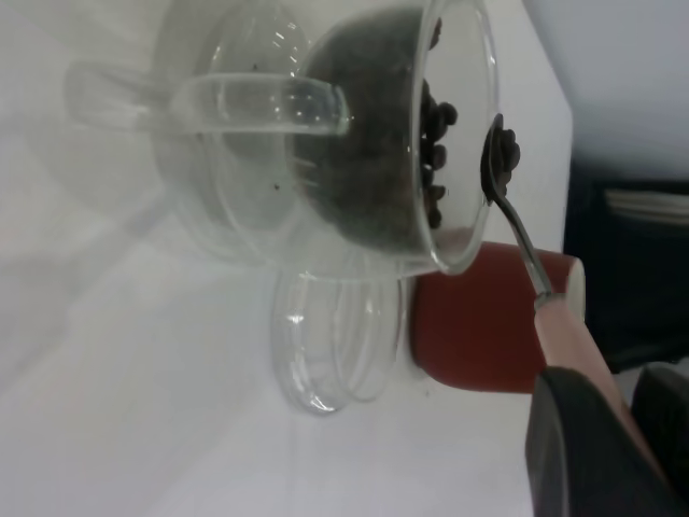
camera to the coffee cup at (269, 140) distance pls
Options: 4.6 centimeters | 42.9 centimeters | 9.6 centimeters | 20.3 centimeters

20.3 centimeters

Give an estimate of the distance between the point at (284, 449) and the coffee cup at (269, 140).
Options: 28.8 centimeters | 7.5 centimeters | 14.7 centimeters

14.7 centimeters

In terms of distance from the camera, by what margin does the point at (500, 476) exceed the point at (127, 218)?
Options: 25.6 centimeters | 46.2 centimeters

46.2 centimeters

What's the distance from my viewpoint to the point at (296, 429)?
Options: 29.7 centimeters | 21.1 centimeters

29.7 centimeters

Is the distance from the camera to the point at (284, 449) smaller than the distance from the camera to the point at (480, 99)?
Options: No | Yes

No

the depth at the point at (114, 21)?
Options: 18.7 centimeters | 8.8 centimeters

18.7 centimeters

